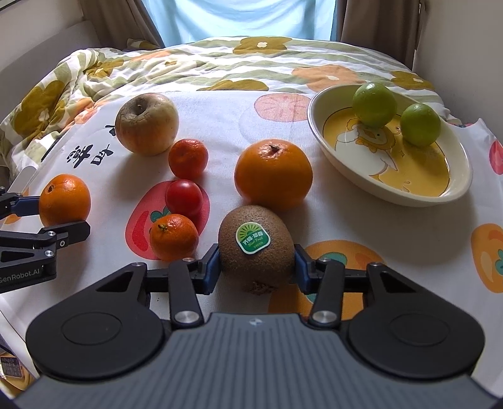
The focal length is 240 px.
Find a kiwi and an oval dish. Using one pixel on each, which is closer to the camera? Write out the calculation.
Kiwi: pixel (256, 249), depth ≈ 11.8 cm
Oval dish: pixel (456, 195), depth ≈ 14.7 cm
Depths: 11.8 < 14.7
Closer to the camera: kiwi
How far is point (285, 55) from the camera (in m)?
0.886
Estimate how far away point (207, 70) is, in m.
0.864
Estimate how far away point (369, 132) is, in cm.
24.7
